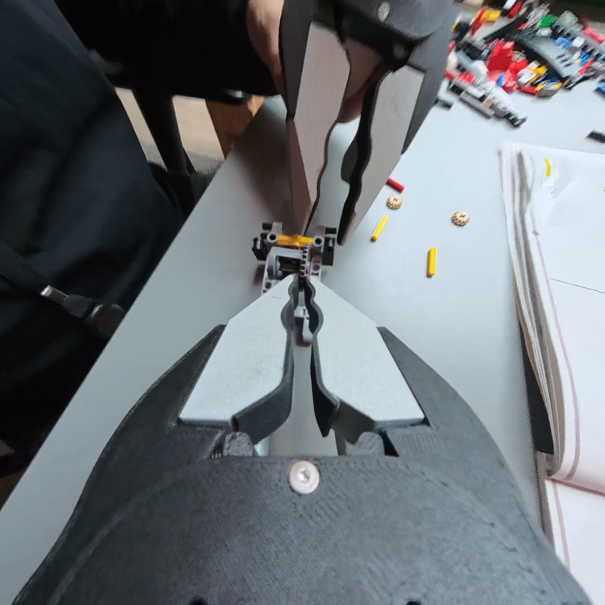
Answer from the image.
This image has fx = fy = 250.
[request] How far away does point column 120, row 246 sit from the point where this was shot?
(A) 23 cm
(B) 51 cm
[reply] (A) 23 cm
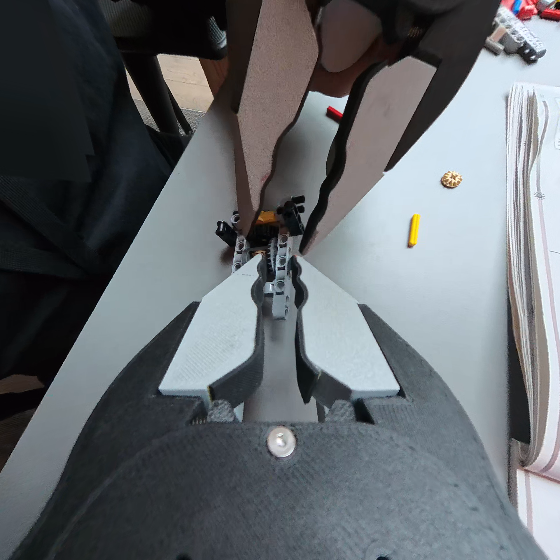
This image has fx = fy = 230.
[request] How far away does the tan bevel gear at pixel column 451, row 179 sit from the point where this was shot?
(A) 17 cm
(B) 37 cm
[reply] (A) 17 cm
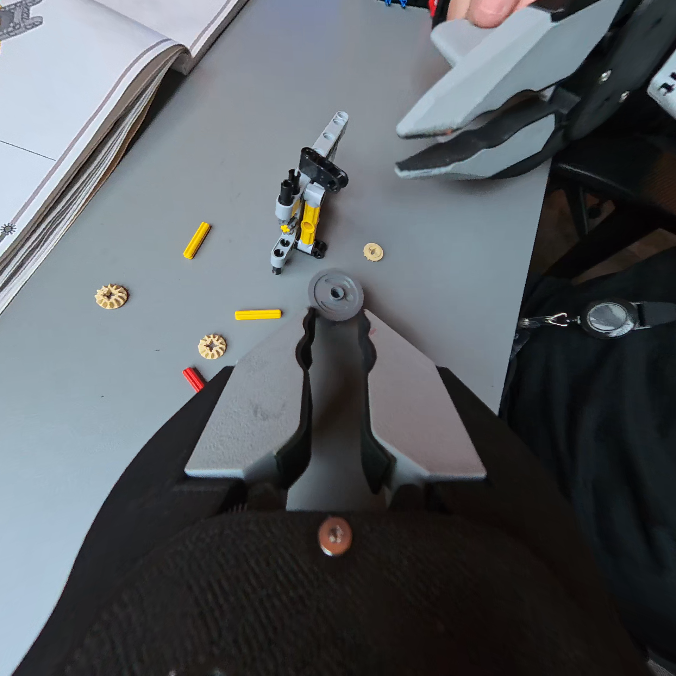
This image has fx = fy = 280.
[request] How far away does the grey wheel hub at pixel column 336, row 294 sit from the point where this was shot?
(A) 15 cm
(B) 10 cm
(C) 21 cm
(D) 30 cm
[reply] (A) 15 cm
